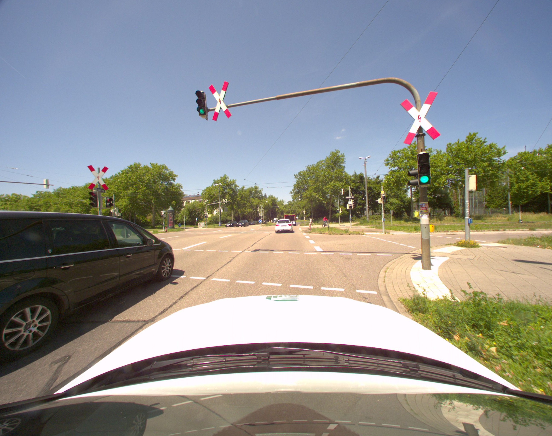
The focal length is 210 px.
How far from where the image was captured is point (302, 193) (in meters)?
44.7

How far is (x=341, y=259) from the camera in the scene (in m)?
7.24

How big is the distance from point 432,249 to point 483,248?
1726mm

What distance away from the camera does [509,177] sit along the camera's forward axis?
23134 mm

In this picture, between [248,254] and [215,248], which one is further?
[215,248]

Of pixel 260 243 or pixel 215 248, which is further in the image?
pixel 260 243

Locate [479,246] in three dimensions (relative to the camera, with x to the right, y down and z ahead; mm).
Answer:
(8055, 1198, 8323)

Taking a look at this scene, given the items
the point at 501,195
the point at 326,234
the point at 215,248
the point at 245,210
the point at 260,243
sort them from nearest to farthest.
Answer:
the point at 215,248 < the point at 260,243 < the point at 326,234 < the point at 501,195 < the point at 245,210

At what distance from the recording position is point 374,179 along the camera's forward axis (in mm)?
47061

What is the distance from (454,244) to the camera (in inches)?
354

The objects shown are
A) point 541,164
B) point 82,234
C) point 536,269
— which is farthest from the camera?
point 541,164

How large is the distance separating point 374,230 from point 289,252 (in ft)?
46.6

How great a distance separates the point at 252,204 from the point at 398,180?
2127 inches

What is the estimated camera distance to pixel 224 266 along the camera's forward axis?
666 centimetres

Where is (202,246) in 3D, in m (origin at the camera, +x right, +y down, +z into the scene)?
(-4.31, 1.65, 11.57)

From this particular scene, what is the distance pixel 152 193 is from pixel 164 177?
5.28 m

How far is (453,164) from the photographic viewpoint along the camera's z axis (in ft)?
114

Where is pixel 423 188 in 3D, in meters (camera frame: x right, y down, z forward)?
(26.04, -4.96, 37.40)

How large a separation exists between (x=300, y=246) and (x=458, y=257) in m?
6.11

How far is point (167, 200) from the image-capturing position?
164 feet

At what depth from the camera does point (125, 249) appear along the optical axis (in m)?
3.97

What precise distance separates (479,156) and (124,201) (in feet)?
224

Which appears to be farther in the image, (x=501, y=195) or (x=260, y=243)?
(x=501, y=195)
